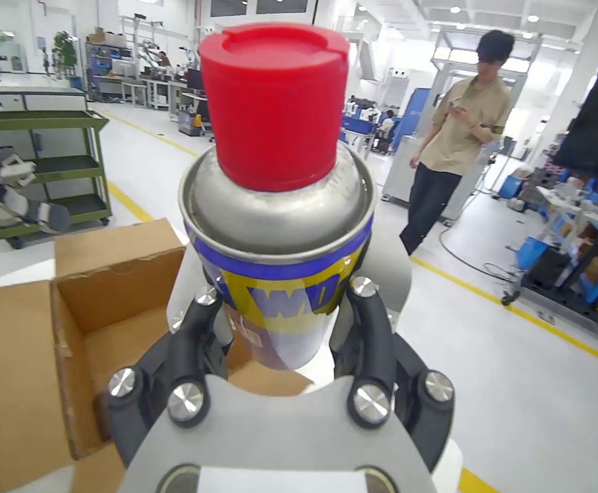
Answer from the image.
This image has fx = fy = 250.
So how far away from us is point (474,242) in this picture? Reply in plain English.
Point (474,242) sits 2.77 m from the camera.
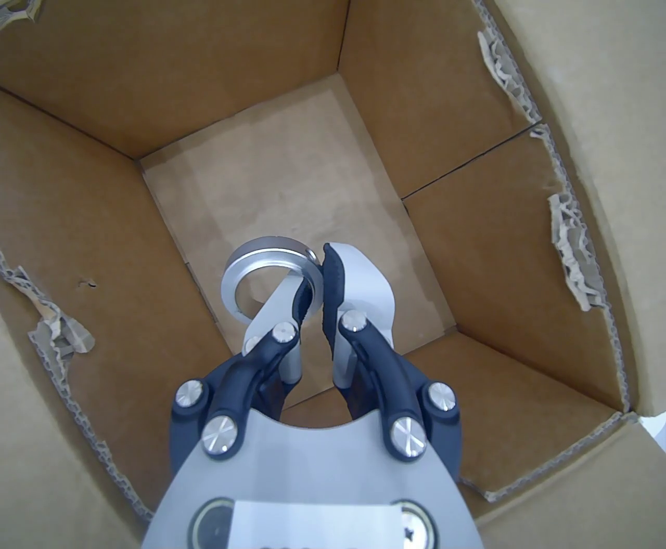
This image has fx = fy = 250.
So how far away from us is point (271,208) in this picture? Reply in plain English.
Point (271,208) sits 0.24 m from the camera.
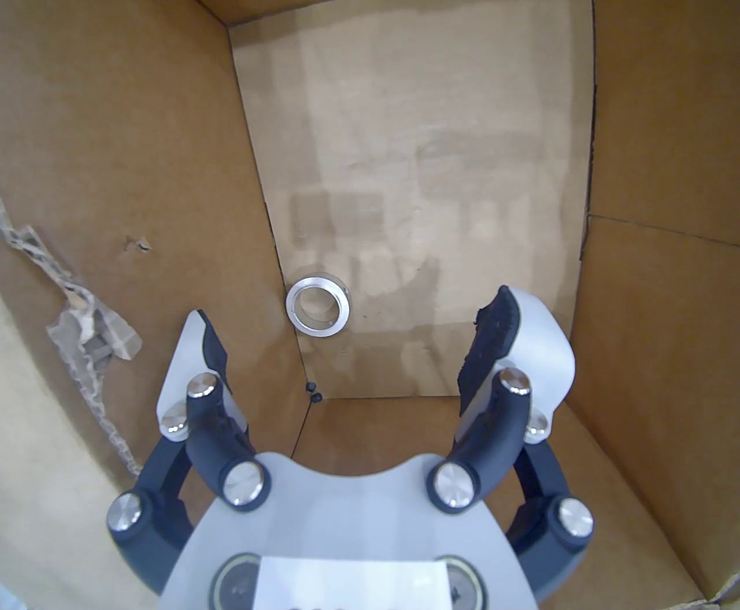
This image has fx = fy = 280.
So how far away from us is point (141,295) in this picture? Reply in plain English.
Point (141,295) sits 0.09 m from the camera.
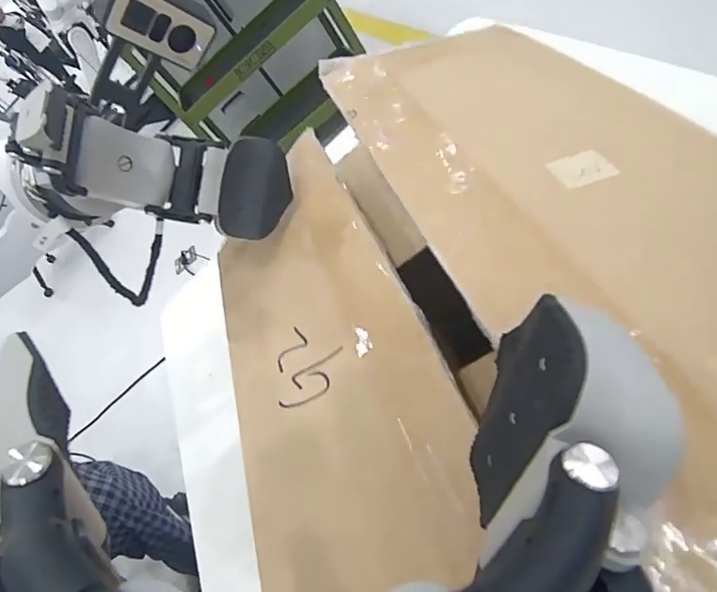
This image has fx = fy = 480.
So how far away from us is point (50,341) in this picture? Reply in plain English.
Point (50,341) sits 2.22 m from the camera.
